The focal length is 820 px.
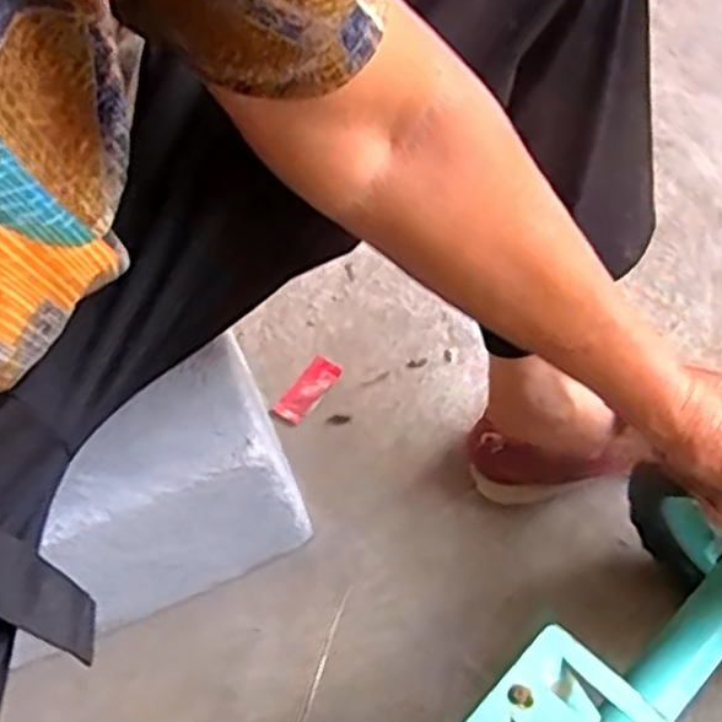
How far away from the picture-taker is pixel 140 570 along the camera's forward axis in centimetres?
55.6

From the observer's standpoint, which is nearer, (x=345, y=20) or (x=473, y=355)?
(x=345, y=20)

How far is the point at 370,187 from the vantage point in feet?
1.126

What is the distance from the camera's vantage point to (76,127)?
0.275 meters

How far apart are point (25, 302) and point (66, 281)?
0.017 m

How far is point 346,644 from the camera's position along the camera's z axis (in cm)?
60.0

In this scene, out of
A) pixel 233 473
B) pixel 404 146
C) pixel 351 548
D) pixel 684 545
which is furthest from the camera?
pixel 351 548

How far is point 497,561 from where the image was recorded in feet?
2.052

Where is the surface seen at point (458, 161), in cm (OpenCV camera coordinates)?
(4.0, -8.0, 34.1)

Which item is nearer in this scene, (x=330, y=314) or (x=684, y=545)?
(x=684, y=545)

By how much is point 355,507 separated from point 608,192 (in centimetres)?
30.8

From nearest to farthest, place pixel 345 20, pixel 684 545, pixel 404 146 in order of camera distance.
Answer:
pixel 345 20 → pixel 404 146 → pixel 684 545

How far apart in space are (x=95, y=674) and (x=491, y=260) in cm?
45.3

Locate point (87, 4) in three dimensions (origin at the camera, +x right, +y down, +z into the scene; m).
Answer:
(-0.069, -0.090, 0.229)

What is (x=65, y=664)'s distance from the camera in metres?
0.622

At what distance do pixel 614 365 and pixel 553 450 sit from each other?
0.214 metres

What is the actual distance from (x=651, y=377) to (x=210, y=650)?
1.298ft

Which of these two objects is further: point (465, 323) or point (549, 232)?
point (465, 323)

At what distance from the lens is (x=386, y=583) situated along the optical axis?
24.64 inches

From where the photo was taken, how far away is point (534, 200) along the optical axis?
36.1 centimetres

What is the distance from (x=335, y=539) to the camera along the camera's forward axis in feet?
2.122

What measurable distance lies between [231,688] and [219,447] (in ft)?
0.693

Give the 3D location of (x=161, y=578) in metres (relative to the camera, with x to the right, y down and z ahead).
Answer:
(-0.139, 0.153, 0.579)
